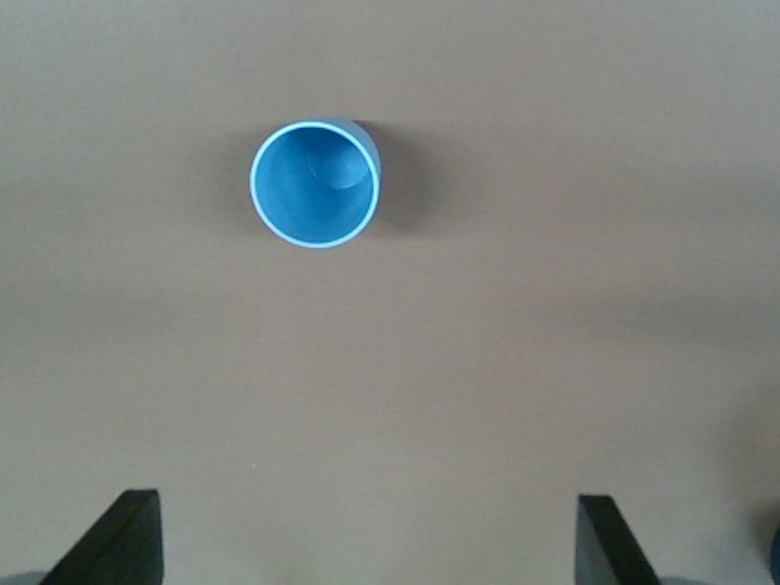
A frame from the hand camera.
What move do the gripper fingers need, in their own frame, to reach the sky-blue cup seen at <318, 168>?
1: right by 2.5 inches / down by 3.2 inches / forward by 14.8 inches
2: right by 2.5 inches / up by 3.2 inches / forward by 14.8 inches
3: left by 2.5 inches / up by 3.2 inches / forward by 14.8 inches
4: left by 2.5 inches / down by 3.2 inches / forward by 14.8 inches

3

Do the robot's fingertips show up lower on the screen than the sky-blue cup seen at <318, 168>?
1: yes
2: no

1

